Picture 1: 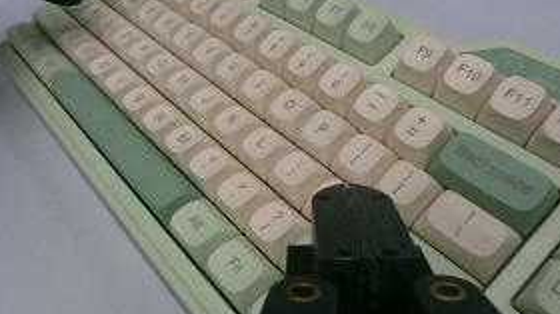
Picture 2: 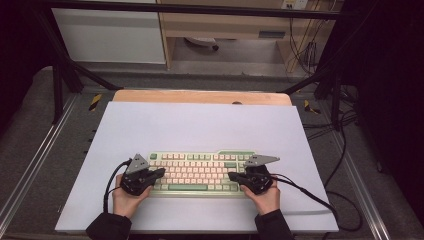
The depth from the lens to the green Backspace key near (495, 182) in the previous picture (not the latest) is 5 inches.
